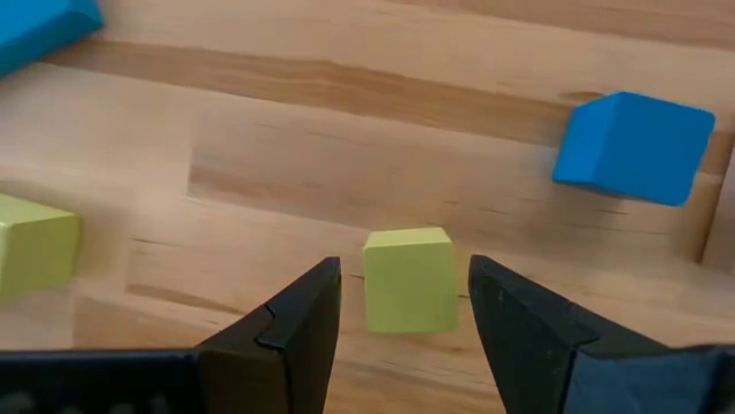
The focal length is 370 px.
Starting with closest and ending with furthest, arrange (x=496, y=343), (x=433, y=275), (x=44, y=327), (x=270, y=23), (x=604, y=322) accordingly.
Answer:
(x=604, y=322), (x=496, y=343), (x=433, y=275), (x=270, y=23), (x=44, y=327)

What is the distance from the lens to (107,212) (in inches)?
6.32

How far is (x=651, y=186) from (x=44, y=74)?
0.235 m

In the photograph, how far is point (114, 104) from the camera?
0.156 metres

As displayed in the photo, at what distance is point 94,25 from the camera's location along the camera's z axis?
0.148m

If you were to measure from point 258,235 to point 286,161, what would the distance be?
3.3 cm

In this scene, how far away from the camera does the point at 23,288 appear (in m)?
0.143

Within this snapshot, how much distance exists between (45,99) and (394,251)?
16.4 centimetres

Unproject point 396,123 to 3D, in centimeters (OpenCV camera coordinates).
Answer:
(0.9, -3.3, 14.8)

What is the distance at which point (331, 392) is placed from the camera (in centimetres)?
16.1

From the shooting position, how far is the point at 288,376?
0.061m

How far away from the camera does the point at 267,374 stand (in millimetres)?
52

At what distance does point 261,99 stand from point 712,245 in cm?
18.6

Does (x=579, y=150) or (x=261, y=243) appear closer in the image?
(x=579, y=150)

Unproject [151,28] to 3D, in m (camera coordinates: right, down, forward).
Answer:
(-0.092, -0.073, 0.151)

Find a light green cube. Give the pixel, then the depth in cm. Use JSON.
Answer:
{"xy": [409, 292], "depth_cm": 12.0}

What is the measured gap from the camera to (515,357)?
79 mm

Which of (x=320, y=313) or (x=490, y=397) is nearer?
(x=320, y=313)
